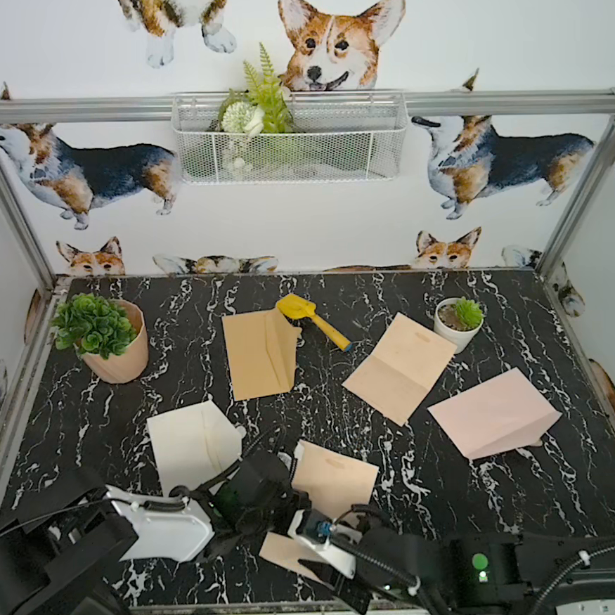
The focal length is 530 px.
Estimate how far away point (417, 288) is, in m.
1.224
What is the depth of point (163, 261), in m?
1.252
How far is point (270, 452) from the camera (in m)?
0.802
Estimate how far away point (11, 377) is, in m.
1.114
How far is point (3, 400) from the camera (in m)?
1.082
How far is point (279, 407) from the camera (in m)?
1.014
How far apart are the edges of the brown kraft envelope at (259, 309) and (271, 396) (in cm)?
21.2
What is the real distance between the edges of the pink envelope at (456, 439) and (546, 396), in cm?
21.3
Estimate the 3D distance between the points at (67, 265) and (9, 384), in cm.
31.2
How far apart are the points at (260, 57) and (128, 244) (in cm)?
57.8
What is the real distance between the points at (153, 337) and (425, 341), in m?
0.569
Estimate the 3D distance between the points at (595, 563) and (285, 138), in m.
0.703
